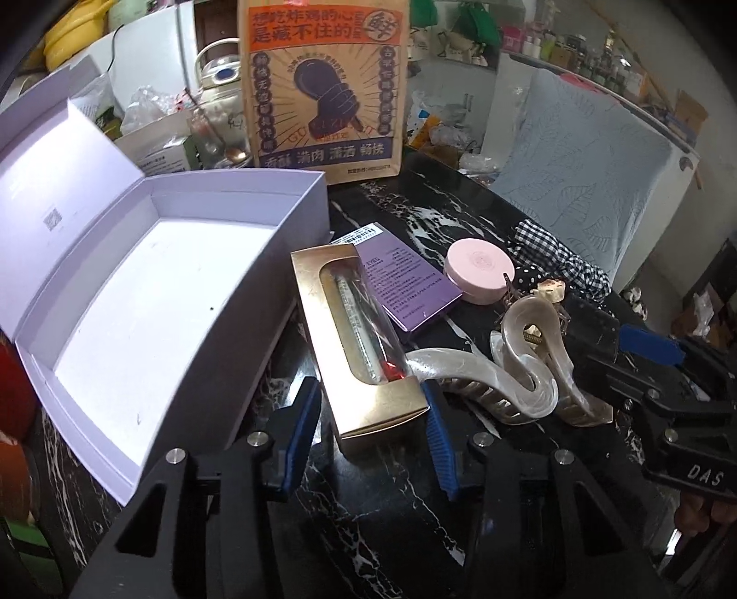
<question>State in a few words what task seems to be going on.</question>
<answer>Probably packing small items into a box</answer>
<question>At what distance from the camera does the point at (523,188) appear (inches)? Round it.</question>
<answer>25 inches</answer>
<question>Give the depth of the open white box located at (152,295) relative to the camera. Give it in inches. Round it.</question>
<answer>7 inches</answer>
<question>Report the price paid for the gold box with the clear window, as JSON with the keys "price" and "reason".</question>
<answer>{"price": null, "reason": "The photo can't show what was paid for the box."}</answer>
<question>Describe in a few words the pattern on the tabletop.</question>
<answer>White marble-like veins on black</answer>
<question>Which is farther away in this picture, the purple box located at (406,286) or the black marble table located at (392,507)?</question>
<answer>the purple box</answer>
